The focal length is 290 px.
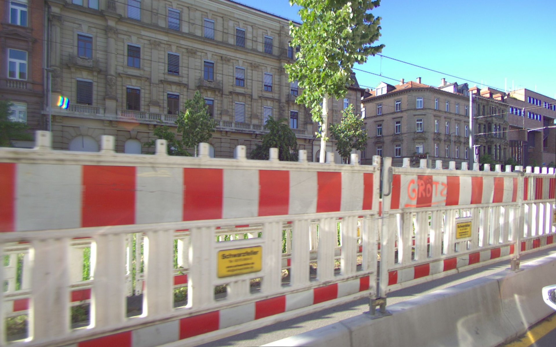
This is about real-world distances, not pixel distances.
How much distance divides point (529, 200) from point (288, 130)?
24139 millimetres

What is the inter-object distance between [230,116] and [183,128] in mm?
16560

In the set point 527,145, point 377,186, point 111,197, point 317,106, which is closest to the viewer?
point 317,106

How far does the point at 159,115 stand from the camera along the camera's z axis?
25.7 meters

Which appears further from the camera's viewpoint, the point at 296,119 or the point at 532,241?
the point at 296,119

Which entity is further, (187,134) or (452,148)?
(452,148)

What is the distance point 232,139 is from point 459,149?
42574 mm

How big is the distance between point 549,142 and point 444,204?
96627mm

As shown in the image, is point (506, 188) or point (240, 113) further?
point (240, 113)

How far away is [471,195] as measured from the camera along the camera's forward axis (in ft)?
8.93

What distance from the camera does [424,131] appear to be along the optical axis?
46.2m

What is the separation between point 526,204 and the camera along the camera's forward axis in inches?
130

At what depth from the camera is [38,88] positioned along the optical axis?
22.0 meters

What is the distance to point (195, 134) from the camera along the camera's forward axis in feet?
43.7

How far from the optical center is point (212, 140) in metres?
28.7

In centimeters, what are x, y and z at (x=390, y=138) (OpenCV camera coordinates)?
(1900, -607, 4894)

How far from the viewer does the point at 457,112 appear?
50.4 metres

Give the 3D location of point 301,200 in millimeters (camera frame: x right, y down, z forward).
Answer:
(130, 146, 1736)

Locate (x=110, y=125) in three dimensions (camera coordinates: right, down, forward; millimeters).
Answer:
(-14410, -4050, 24182)

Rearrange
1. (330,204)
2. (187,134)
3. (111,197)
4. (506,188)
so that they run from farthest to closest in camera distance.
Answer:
(111,197) → (187,134) → (506,188) → (330,204)

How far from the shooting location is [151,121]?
2530 cm

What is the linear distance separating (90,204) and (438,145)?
165ft

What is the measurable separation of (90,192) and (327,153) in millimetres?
25360
